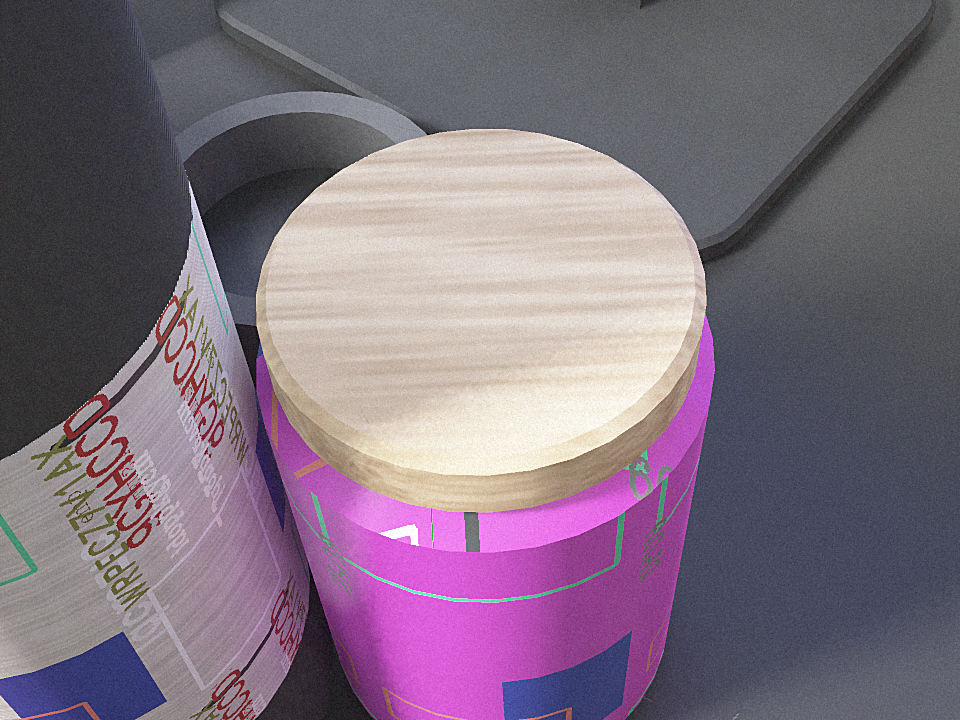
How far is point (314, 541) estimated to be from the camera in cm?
22.8

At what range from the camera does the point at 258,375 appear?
8.71 inches

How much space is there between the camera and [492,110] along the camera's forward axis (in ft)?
1.34

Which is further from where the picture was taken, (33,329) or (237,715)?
(237,715)

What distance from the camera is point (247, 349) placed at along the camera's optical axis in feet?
1.15

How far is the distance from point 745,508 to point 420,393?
15.9cm

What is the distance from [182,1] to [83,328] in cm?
34.1

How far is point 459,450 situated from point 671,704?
5.41 inches

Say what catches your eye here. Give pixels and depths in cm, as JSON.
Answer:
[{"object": "jar", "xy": [488, 421], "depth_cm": 19.0}]

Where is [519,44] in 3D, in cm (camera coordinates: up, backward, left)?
(10.8, -42.8, -1.4)

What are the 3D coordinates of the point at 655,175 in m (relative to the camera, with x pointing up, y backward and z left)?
(0.057, -0.387, -0.054)

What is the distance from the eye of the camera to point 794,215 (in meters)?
0.39

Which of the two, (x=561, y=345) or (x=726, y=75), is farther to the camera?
(x=726, y=75)

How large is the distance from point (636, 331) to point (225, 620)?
0.300 ft

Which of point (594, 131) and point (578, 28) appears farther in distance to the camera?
point (578, 28)

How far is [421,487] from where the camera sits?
0.19m

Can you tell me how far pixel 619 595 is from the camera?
0.23 m

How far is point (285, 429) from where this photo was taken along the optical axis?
0.694 feet
